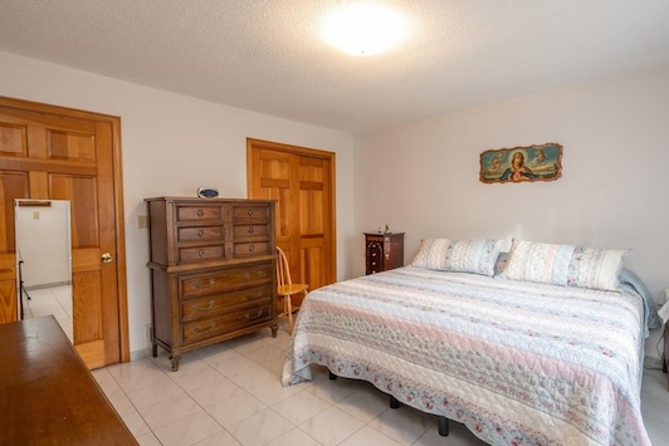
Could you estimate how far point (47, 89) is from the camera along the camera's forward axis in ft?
8.45

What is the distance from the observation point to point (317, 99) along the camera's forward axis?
326 cm

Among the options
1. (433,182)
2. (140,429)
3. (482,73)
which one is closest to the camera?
(140,429)

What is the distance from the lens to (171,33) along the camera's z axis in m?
2.10

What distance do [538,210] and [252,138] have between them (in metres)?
2.93

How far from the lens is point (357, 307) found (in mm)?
2218

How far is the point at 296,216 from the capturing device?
423 centimetres

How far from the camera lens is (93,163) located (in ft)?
9.16

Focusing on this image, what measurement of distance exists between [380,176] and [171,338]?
2.91m

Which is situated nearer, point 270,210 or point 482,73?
point 482,73

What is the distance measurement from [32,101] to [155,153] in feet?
2.63

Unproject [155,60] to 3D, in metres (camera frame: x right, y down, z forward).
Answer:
(-1.23, -1.13, 2.47)

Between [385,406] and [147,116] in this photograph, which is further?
[147,116]

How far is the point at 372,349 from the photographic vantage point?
209cm

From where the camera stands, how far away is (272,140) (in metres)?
3.83

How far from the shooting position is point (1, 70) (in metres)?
2.43

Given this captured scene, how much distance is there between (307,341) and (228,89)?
7.21 feet

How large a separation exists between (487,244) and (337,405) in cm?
195

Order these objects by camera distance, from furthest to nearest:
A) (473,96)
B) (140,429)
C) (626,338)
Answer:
(473,96) > (140,429) > (626,338)

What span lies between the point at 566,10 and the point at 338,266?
11.8 feet

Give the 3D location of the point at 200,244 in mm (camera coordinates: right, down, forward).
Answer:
(-1093, 179, 2886)

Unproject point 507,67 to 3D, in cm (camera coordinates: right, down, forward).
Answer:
(129, -116, 246)
